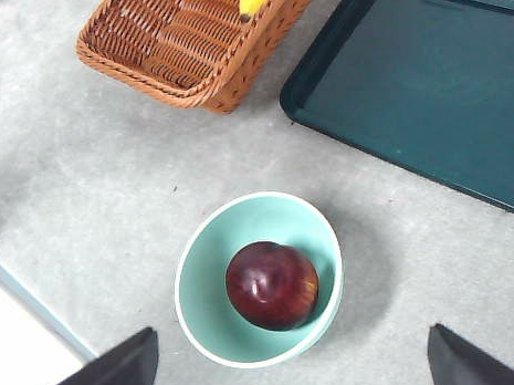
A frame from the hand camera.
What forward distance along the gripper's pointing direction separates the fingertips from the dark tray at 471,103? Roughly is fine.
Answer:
~11 in.
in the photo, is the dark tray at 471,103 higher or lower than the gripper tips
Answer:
Higher.
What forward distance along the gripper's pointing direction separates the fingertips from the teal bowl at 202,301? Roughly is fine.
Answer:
~8 in.
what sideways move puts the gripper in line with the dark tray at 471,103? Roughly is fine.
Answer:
Right: 5 in.
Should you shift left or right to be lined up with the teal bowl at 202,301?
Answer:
Left.
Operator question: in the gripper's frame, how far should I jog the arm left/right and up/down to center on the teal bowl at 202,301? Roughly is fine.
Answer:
Left: 3 in / down: 4 in.
